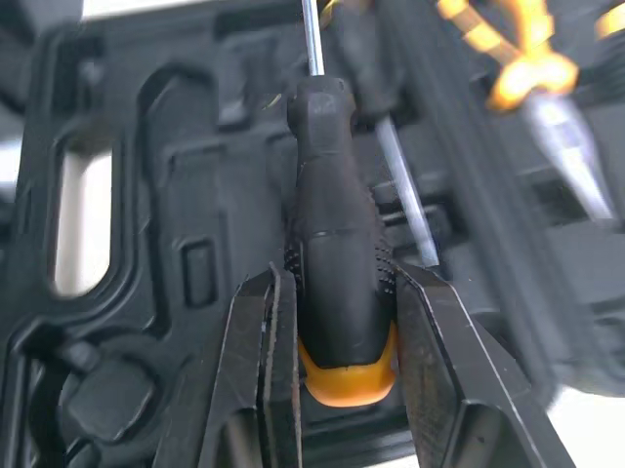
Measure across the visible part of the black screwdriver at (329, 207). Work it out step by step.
Actual span ≈ 8.7 cm
Opposite edges: (308, 77), (361, 404)
Span in pixels = √((361 - 308)² + (404 - 77)²) = 331 px
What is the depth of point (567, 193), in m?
0.155
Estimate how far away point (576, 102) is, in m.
0.173
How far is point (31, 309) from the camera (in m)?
0.144
